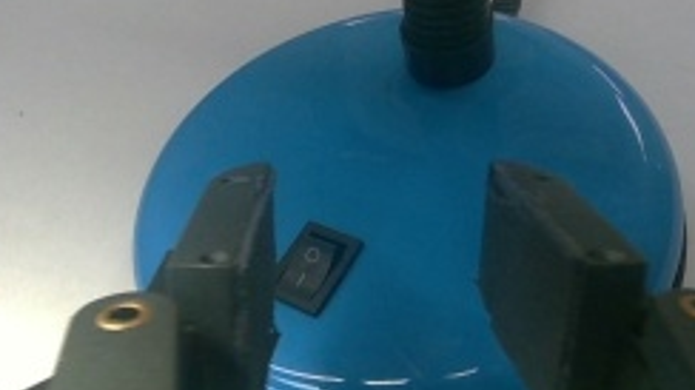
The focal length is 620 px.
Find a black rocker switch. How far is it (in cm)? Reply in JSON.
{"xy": [320, 254], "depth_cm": 13.8}
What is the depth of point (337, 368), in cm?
12.4
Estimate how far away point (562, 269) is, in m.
0.08
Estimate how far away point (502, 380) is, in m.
0.12
